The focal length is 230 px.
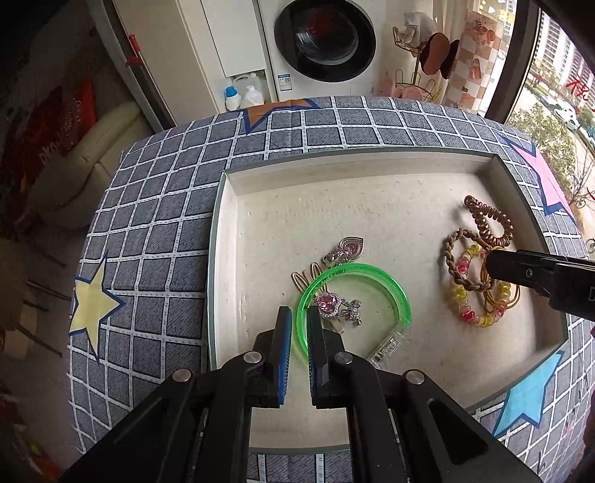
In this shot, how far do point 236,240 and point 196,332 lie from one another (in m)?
0.083

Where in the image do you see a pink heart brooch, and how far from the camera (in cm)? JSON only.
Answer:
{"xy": [329, 304], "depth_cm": 15.0}

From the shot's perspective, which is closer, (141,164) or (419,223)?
(419,223)

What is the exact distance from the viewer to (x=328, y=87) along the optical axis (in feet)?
3.346

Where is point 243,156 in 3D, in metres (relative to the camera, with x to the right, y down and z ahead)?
(-0.063, -0.110, 0.236)

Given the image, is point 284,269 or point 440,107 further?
point 440,107

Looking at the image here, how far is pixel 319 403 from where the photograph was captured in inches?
2.40

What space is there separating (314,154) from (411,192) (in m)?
0.095

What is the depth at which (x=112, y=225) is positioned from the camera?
0.224m

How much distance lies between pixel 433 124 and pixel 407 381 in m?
0.314

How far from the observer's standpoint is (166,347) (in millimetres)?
158

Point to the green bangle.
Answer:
[386, 282]

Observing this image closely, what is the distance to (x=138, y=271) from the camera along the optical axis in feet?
0.623

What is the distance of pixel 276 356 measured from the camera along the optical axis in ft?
0.248

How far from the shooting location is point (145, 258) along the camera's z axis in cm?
19.6

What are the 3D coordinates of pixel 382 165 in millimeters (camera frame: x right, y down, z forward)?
(75, -81, 189)

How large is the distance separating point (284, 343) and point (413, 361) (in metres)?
0.107

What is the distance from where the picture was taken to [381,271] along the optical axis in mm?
156

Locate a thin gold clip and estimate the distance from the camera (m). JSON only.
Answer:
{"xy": [316, 271], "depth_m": 0.169}

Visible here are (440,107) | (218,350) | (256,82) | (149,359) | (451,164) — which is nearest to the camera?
(218,350)
